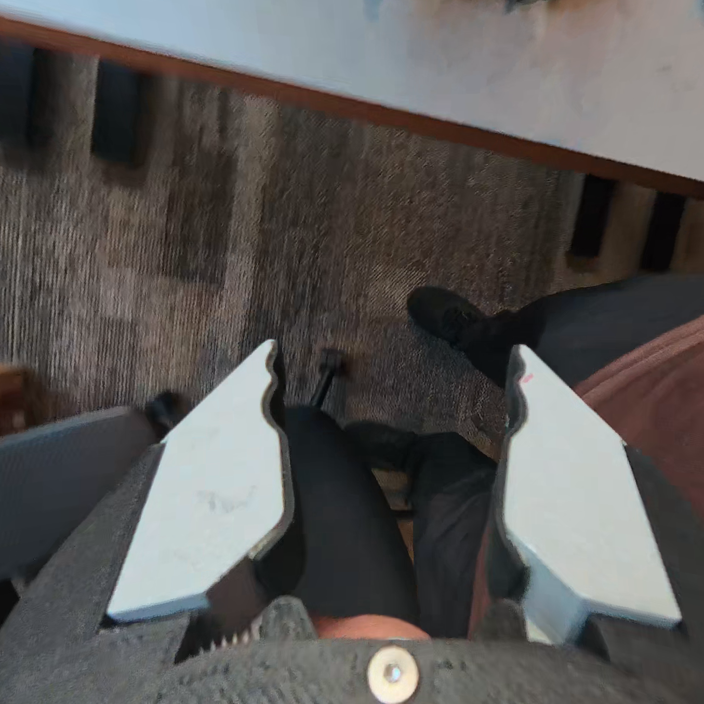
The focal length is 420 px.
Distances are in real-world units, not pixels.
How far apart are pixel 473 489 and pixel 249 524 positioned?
38.3 cm

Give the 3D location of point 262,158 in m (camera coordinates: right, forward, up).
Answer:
(-0.181, 0.967, 0.411)

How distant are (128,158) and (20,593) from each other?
78.9 cm

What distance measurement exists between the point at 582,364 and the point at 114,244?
38.19 inches

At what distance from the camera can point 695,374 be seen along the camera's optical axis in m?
0.19

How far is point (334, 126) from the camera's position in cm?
96.2

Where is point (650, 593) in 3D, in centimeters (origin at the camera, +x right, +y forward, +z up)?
(4.5, 5.5, -3.6)

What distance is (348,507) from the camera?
1.837 ft

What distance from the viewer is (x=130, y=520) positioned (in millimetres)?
75

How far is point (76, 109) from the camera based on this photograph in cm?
95.9

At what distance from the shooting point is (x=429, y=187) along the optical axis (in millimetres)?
972

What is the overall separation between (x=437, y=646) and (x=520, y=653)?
0.034 ft

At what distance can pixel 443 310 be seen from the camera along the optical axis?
0.92 metres

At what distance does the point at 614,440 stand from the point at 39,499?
1.252ft

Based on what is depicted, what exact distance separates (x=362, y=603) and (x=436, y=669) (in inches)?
23.85

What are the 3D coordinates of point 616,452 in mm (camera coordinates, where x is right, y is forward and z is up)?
(56, 80, -21)

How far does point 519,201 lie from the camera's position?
0.97 m

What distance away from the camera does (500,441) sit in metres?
1.01
